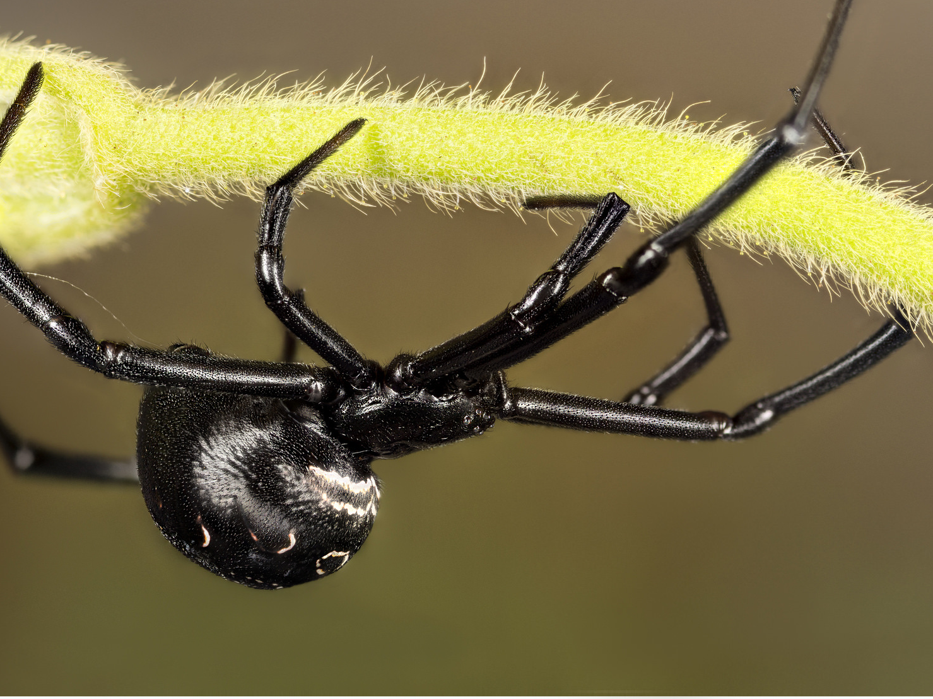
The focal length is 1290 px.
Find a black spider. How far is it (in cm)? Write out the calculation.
Pixel: (345, 415)
Opposite edges: (4, 454), (895, 314)
Span in pixels = √((895 − 4)² + (454 − 314)²) = 902 px
Actual span ≈ 2.9 cm
Distance from the camera = focal length × actual span / span in pixels = 1290 × 2.9 / 902 = 4.1 cm
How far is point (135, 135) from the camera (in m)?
0.03
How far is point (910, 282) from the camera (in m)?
0.03
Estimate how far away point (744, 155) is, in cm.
3.2
